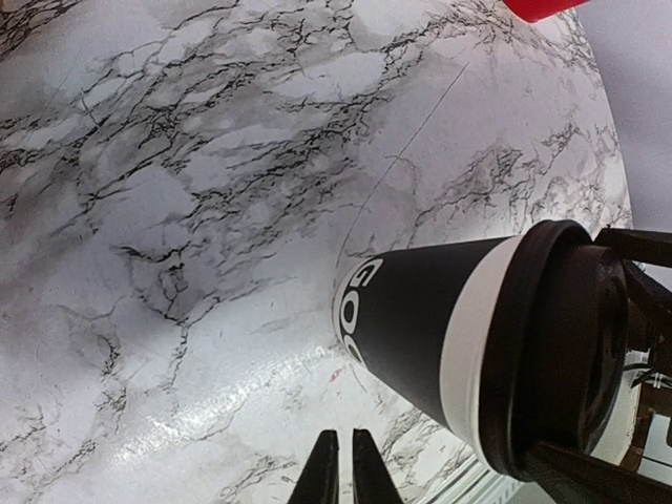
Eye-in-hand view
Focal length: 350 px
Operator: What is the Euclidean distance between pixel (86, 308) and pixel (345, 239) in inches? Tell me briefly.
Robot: About 5.2 in.
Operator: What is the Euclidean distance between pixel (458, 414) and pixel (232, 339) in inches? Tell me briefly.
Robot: About 4.3 in.
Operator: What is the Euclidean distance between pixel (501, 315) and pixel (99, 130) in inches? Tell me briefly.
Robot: About 6.7 in.
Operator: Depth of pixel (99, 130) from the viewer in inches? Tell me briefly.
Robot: About 4.9 in.
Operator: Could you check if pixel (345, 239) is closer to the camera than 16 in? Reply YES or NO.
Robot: YES
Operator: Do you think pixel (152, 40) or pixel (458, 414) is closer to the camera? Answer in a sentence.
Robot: Pixel (458, 414) is the nearer one.
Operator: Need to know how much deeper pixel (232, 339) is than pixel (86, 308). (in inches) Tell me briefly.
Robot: Around 1.3 in, I think.
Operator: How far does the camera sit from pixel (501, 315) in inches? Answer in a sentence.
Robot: It's 3.2 in away.
